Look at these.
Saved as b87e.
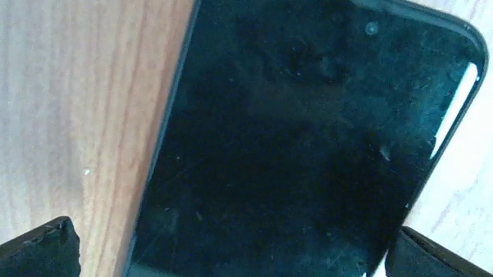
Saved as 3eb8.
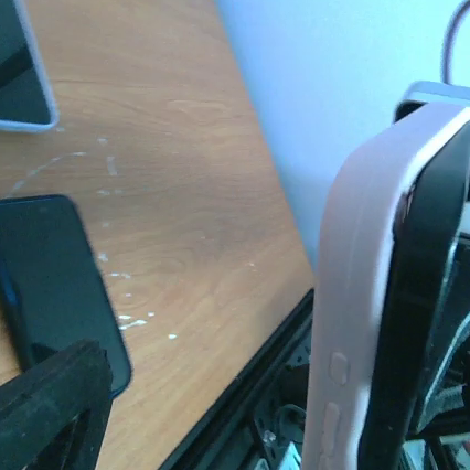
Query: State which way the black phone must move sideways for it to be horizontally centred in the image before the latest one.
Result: left
